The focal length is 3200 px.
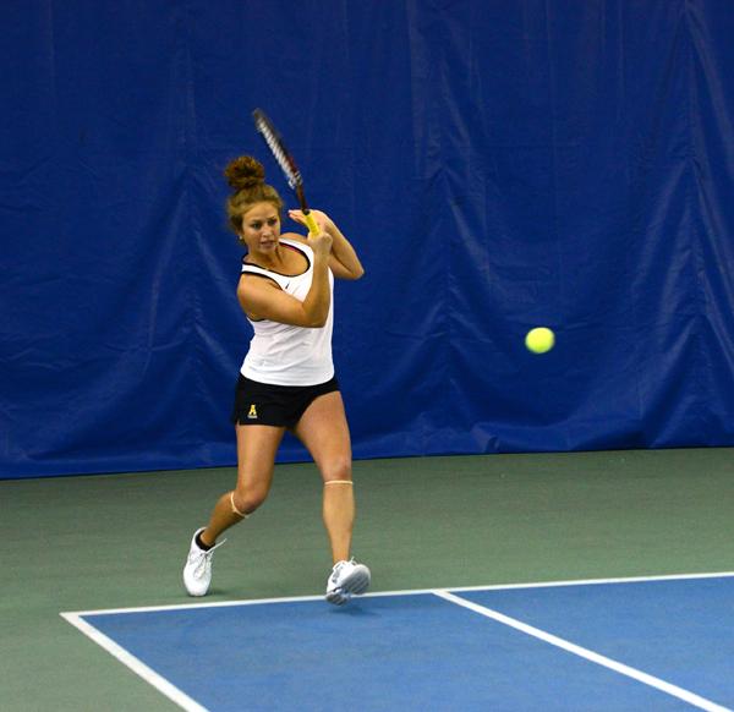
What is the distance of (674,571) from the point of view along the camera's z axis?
1175cm

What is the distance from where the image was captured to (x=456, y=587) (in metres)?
11.3

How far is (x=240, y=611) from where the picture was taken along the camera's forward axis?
1062 centimetres

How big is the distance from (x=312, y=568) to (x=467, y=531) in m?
1.81

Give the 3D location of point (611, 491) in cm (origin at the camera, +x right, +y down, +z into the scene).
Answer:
(125, 69, 1641)

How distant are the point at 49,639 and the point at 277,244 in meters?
1.64

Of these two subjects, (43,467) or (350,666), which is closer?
(350,666)

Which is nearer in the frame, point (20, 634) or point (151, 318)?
point (20, 634)

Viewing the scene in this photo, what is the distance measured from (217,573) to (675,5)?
8341mm

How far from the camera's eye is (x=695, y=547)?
42.3 ft

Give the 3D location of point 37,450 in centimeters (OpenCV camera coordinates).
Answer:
(-190, 55, 1845)

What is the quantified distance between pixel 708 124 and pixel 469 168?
1.57m

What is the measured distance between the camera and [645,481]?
17.1m

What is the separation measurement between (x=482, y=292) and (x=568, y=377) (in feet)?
2.68

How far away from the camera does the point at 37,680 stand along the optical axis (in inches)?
346

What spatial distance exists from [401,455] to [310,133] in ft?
6.74

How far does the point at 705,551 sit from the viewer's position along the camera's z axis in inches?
500

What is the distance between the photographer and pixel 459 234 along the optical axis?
19.2 metres

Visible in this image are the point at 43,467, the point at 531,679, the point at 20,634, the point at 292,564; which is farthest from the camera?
the point at 43,467

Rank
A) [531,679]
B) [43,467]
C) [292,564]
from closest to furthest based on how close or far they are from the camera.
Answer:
1. [531,679]
2. [292,564]
3. [43,467]

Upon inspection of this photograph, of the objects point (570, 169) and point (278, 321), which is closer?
point (278, 321)

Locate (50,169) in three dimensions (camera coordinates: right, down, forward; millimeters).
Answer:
(-1797, -1060, 18203)

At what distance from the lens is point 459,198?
19219 mm
